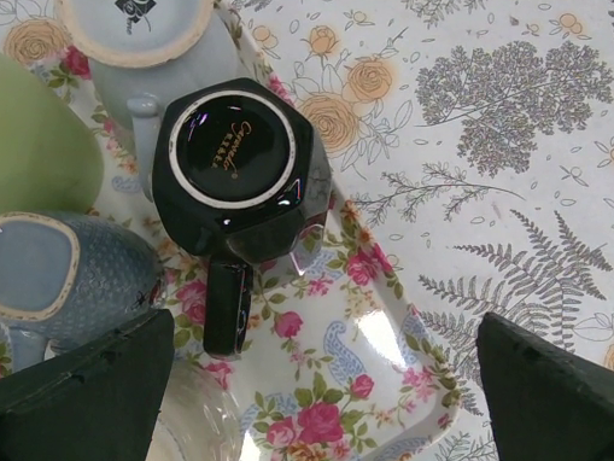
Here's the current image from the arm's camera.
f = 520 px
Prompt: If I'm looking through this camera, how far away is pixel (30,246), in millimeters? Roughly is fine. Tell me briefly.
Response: It's 210 millimeters away.

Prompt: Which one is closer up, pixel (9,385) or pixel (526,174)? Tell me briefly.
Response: Pixel (9,385) is closest.

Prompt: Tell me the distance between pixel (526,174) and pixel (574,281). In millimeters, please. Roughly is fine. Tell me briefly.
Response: approx 72 millimeters

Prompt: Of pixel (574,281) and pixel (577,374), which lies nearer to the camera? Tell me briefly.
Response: Pixel (577,374) is closer.

